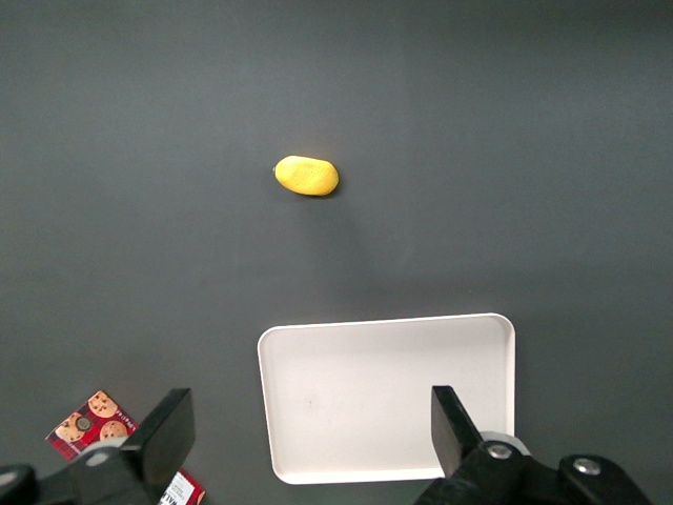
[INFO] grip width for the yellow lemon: 5 cm.
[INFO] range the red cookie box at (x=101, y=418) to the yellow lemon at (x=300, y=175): 47 cm.
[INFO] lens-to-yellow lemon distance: 55 cm.
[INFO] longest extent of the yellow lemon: 9 cm.
